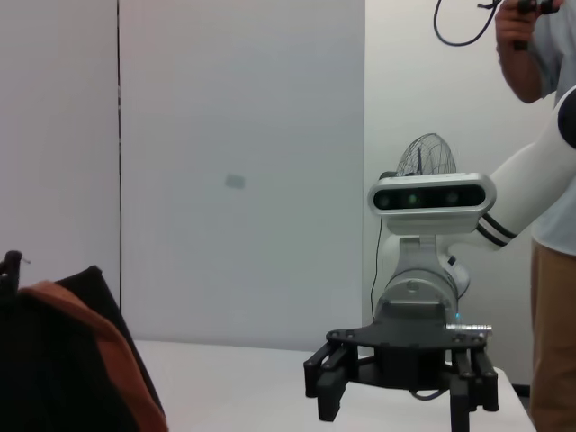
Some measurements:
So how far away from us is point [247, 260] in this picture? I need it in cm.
86.8 cm
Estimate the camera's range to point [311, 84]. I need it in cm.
82.9 cm
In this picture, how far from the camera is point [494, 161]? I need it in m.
2.052 m
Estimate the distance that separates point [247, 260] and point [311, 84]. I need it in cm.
29.0 cm
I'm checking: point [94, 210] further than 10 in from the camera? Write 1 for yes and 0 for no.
1
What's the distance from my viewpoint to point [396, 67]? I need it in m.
2.105 m
